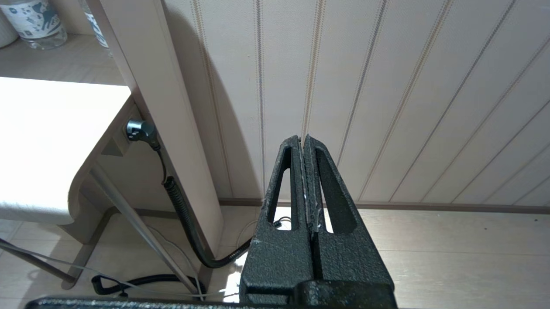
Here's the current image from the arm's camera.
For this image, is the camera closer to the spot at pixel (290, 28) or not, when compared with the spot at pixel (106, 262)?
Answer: yes
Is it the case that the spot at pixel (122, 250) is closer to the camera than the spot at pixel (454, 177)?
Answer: no
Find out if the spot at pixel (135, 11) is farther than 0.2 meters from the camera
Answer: yes
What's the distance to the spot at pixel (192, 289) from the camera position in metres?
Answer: 0.900 meters
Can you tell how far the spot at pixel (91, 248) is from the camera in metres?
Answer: 1.072 meters
